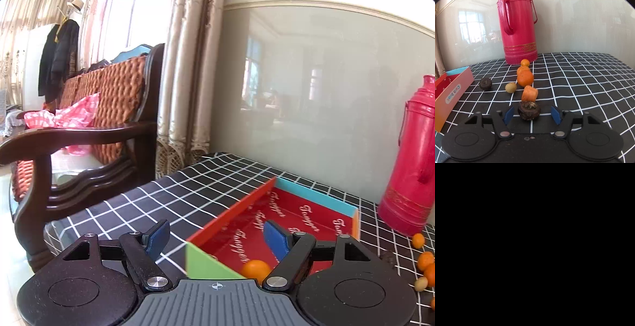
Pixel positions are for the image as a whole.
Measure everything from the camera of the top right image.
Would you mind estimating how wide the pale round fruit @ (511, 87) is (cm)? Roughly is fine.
My estimate is 3 centimeters.
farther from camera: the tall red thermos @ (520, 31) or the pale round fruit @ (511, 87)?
I think the tall red thermos.
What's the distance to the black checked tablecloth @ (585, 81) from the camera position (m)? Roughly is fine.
The depth is 0.22 meters.
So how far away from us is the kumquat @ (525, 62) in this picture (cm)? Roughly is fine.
It's roughly 31 centimeters from the lens.
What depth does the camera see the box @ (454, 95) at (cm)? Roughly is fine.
That's 18 centimeters.
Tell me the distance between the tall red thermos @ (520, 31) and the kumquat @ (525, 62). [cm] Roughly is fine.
Close to 12 centimeters.
